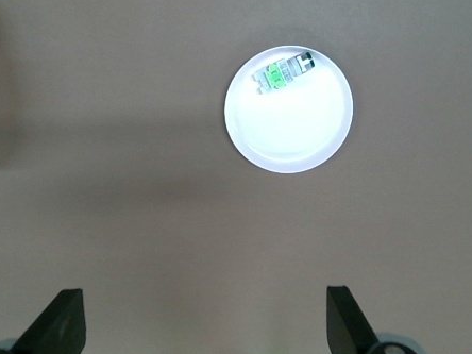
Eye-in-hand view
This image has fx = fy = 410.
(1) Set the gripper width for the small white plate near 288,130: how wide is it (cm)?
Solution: ~18.5 cm
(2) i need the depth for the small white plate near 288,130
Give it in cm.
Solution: ~61.1 cm
